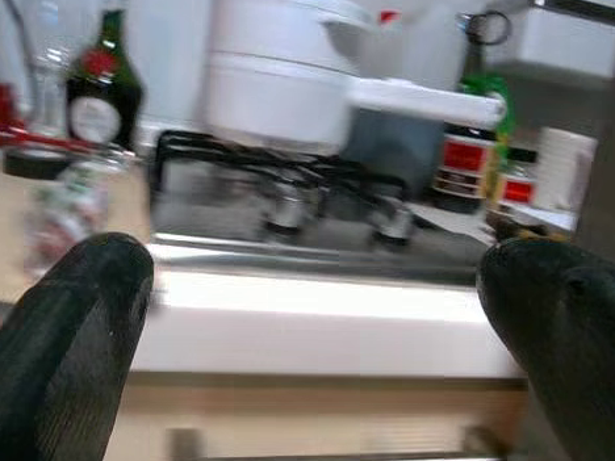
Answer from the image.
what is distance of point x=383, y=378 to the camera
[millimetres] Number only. 321
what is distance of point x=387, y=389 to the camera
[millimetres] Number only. 324
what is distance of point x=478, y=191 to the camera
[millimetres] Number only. 688
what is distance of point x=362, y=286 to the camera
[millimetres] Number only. 332
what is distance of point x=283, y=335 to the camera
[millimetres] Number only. 284
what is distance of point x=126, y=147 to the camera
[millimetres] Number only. 676
